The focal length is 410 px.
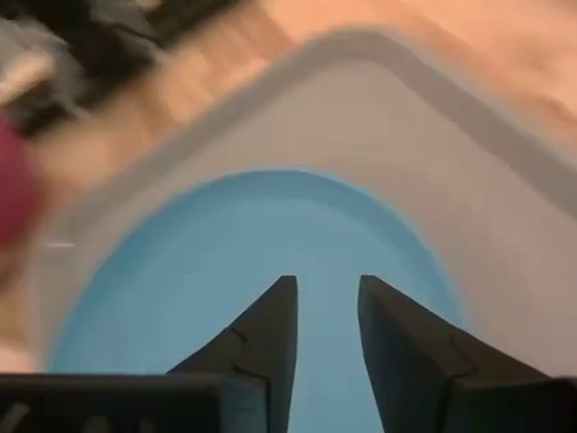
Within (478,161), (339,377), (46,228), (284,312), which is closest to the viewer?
(284,312)

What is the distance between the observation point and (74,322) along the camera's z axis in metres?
0.284

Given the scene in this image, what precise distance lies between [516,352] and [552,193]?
0.099 meters

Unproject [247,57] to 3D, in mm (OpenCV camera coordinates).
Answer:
(-41, -156, 405)

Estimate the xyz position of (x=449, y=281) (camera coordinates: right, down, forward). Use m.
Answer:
(0.092, 0.037, 0.234)

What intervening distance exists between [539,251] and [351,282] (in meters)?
0.107

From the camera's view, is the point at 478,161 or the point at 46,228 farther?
the point at 46,228

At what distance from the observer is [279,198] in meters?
0.298

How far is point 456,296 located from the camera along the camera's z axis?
228 millimetres

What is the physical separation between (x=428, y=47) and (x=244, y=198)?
0.194 metres

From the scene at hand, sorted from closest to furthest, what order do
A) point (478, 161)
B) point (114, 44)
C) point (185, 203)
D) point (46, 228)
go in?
point (478, 161)
point (185, 203)
point (46, 228)
point (114, 44)

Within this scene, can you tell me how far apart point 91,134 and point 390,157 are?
1.018ft

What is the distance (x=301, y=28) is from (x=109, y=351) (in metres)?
0.330

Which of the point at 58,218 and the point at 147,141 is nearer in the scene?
the point at 58,218

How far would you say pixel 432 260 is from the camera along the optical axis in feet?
0.796

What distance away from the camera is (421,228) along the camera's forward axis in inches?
10.13

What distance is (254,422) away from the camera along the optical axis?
0.160ft

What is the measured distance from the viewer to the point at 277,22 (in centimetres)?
41.9

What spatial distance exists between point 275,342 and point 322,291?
189 millimetres

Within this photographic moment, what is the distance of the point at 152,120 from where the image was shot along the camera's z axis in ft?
1.324

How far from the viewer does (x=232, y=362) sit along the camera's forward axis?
0.200 feet

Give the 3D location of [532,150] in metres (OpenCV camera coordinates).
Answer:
(0.155, -0.042, 0.260)

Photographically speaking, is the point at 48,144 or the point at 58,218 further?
the point at 48,144
